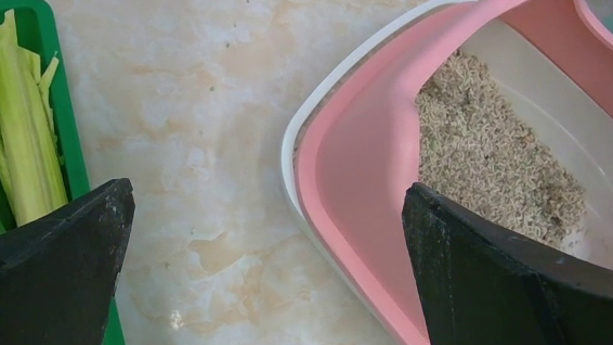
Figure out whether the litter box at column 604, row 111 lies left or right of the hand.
Right.
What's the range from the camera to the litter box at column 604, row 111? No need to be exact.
400 millimetres.
